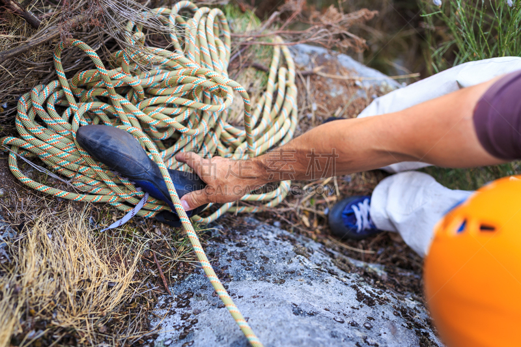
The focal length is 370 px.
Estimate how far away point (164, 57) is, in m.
0.61
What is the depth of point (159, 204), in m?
0.59
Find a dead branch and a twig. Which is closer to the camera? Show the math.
Dead branch: pixel (161, 273), depth ≈ 53.0 cm
Twig: pixel (366, 77), depth ≈ 92.7 cm
Depths: 53.0 < 92.7
Answer: dead branch
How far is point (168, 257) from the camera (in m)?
0.56
